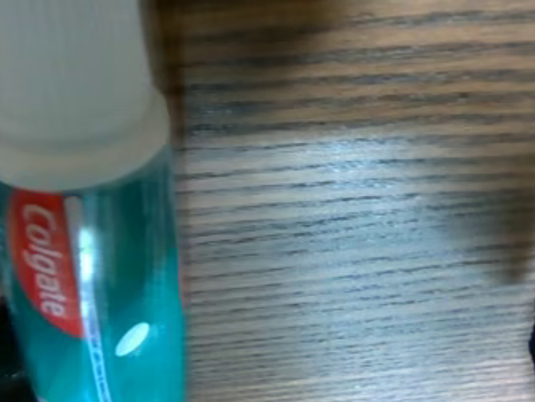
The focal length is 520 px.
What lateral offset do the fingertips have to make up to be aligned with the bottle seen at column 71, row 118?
22 mm to the left.
